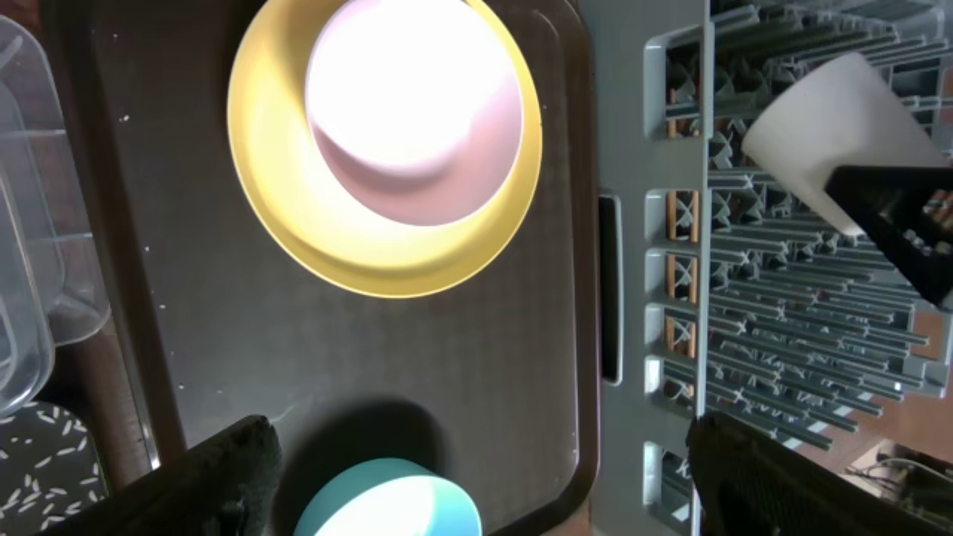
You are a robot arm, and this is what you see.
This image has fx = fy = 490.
How far is the white cup from where the fingertips are? 29.6 centimetres
can u tell if the dark brown tray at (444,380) is left or right of gripper left
How far past the fingertips, in the pointing direction, is the dark brown tray? 19.4 centimetres
